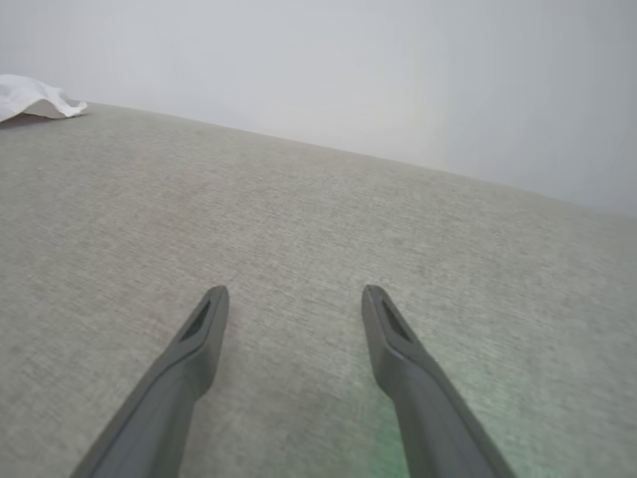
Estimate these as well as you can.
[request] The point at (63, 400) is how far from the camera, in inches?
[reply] I'd estimate 3.7 in.
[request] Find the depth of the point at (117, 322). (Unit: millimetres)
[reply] 116 mm.
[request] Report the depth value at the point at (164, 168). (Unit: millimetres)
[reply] It's 213 mm away.
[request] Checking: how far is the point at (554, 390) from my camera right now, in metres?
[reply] The camera is 0.114 m from the point at (554, 390).
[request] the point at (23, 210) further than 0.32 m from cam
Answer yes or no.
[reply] No
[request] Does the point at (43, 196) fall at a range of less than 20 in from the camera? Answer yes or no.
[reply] Yes
